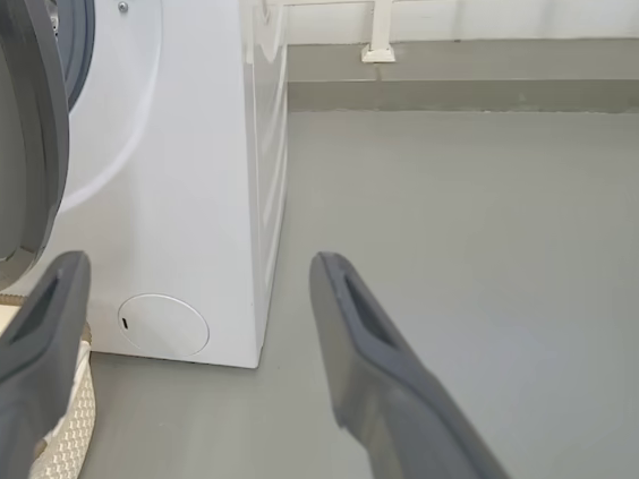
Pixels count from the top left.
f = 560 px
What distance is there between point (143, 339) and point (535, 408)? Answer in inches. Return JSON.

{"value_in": 16.7}

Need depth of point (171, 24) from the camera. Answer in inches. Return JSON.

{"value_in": 15.9}

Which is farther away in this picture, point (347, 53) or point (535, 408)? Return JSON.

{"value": "point (347, 53)"}

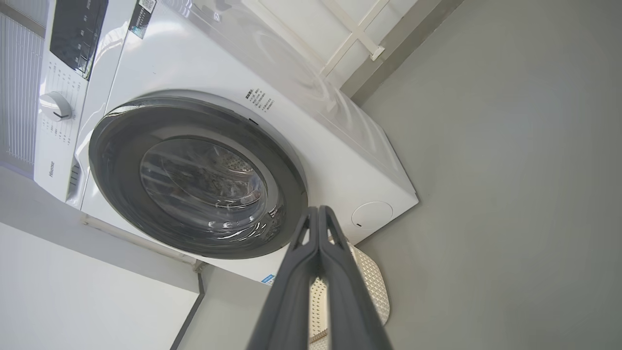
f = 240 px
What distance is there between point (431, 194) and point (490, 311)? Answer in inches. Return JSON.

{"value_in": 10.7}

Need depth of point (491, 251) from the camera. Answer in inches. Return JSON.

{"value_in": 16.7}

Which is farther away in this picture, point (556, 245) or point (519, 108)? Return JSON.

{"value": "point (519, 108)"}

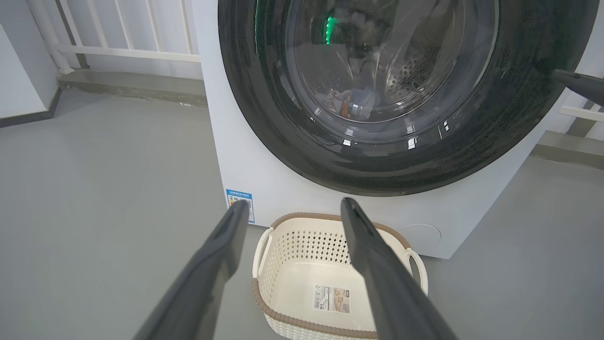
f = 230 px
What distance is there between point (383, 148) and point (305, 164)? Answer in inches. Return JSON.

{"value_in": 5.7}

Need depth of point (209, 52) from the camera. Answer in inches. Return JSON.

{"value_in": 14.9}

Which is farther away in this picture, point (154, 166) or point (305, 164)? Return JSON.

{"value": "point (154, 166)"}

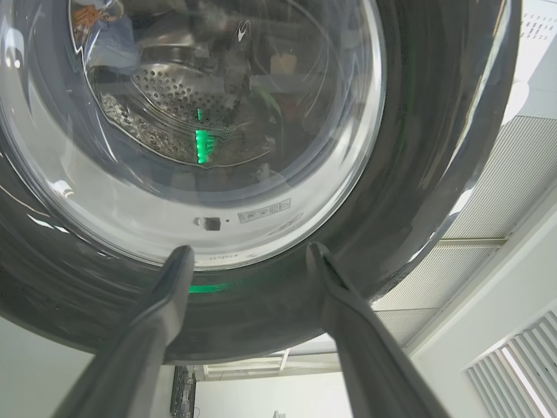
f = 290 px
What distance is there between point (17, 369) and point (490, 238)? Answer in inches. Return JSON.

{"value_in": 69.8}

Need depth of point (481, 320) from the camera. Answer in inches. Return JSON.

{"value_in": 59.3}

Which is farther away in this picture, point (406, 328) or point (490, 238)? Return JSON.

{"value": "point (406, 328)"}

